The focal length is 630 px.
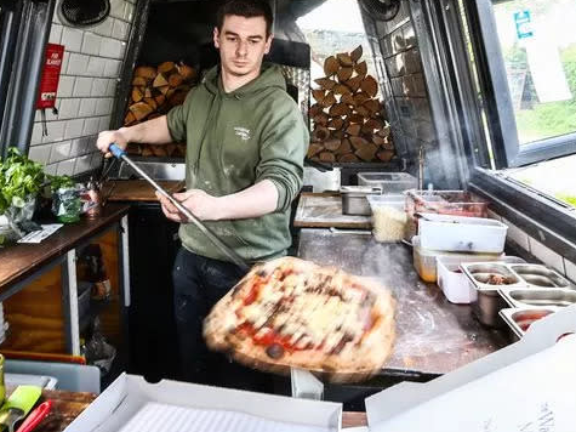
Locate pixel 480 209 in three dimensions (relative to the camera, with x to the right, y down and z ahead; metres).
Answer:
(0.88, -0.03, 3.03)

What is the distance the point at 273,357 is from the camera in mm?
1670

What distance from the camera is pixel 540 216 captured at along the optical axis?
260 cm

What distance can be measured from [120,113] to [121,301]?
5.17 ft

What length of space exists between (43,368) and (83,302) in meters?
1.91

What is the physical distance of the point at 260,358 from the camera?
5.48 ft

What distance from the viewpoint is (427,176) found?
13.4 feet

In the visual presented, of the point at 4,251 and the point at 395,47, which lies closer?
the point at 4,251

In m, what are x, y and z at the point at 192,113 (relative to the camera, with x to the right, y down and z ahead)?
(-0.49, -0.52, 3.17)

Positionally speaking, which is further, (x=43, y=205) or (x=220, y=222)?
(x=43, y=205)

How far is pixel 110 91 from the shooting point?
4697 millimetres

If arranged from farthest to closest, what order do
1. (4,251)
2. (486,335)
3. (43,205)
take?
1. (43,205)
2. (4,251)
3. (486,335)

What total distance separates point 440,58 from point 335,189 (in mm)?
1209

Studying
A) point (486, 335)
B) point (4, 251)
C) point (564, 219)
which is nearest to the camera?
point (486, 335)

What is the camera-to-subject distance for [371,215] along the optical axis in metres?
3.60

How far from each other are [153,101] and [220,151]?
1.93m

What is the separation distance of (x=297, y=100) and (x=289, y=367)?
10.8 ft

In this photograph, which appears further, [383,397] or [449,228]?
[449,228]

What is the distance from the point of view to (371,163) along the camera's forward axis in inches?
182

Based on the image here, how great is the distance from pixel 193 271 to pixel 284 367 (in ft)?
4.92

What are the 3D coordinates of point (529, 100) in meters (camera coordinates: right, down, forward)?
(1.11, -0.54, 3.08)

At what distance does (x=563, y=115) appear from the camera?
2.82m

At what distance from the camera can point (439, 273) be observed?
92.2 inches
